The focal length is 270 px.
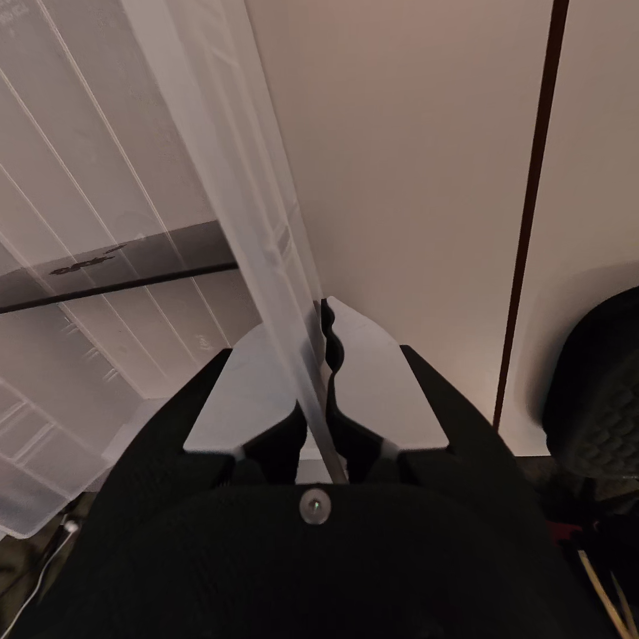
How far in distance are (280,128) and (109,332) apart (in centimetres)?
18.3

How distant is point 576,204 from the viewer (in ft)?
0.46

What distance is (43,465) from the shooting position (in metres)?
0.17

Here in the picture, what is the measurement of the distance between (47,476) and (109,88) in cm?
22.6

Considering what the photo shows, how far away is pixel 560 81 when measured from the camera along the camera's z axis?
0.375 ft

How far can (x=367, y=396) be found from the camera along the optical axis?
7.7 cm

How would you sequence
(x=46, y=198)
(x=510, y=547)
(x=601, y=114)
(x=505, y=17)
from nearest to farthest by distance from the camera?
(x=510, y=547) → (x=505, y=17) → (x=601, y=114) → (x=46, y=198)

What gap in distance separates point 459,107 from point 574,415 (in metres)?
0.23

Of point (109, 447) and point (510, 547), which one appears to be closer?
point (510, 547)

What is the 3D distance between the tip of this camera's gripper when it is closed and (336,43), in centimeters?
10.7

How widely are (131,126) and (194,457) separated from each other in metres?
0.14

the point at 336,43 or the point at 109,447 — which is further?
the point at 109,447

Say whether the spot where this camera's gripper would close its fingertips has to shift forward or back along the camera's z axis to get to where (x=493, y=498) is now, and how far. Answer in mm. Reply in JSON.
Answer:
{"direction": "back", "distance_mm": 90}

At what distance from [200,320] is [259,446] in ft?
0.45

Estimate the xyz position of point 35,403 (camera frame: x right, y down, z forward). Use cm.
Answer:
(-18.3, 5.4, 17.2)

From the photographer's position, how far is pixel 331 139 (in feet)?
0.40

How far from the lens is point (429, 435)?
0.219 feet

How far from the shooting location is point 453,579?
41 millimetres

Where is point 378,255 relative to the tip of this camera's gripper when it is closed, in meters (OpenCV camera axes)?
(0.034, -0.028, 0.004)

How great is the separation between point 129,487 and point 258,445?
2.7 centimetres

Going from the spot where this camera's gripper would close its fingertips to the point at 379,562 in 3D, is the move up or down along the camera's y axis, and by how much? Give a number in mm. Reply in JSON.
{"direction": "down", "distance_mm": 46}

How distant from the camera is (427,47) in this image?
0.10 metres

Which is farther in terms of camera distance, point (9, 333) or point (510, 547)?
point (9, 333)

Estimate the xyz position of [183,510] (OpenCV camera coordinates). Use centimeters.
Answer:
(-2.5, 3.6, 5.0)

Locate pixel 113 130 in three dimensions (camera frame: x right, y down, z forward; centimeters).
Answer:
(-9.4, -8.6, 12.2)

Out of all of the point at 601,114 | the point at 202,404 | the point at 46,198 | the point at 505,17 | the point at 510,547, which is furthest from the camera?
the point at 46,198

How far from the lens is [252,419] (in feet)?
0.23
